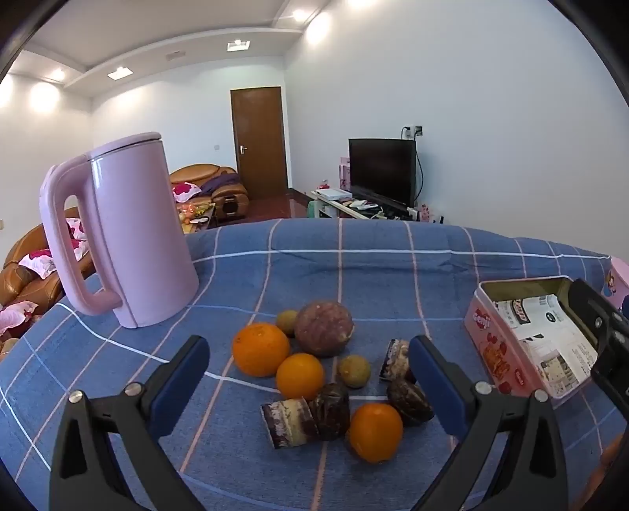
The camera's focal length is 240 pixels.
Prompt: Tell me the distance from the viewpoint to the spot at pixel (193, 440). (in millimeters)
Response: 126 millimeters.

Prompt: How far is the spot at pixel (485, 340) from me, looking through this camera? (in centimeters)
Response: 17.3 centimeters.

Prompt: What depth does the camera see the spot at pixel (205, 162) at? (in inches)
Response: 140.2 inches.

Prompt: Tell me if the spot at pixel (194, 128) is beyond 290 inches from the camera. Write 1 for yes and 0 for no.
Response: 0

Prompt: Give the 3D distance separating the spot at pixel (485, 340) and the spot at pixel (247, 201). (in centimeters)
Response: 326.1 centimeters.

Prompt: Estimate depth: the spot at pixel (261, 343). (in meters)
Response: 0.175 meters.

